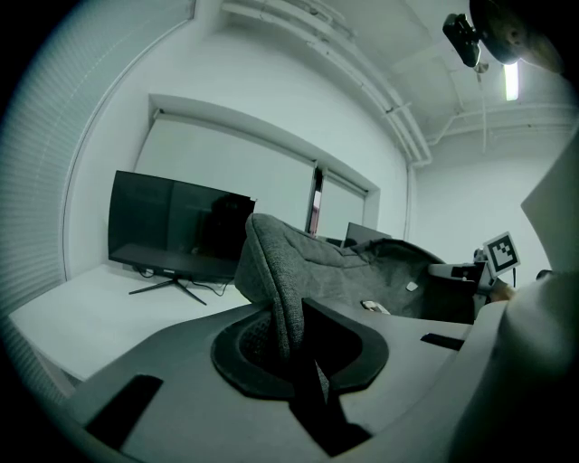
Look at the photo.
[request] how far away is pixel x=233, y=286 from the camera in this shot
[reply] 67.0 centimetres.
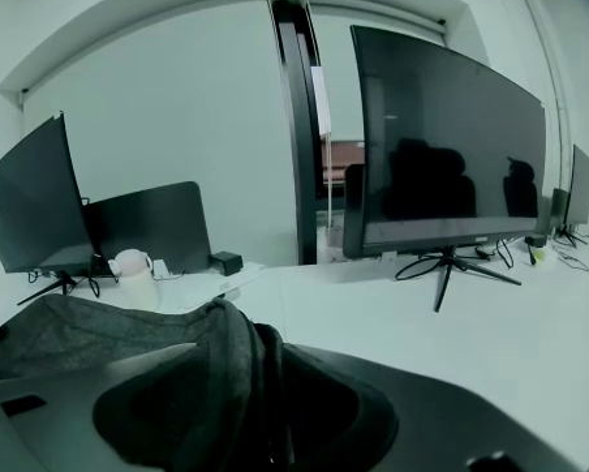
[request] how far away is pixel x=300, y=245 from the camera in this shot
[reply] 71.9 centimetres.
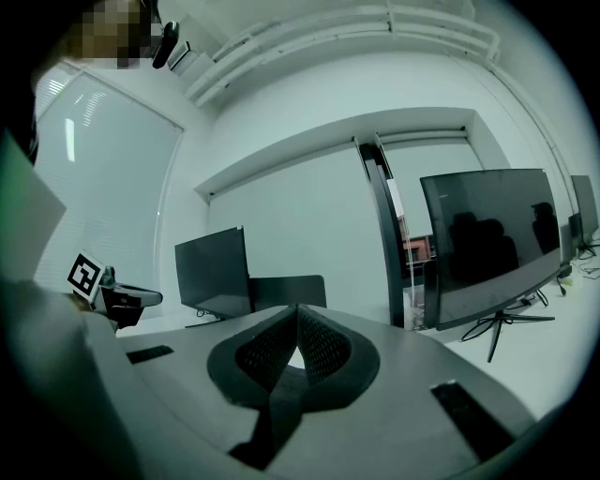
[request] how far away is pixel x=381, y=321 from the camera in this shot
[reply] 56.3 centimetres.
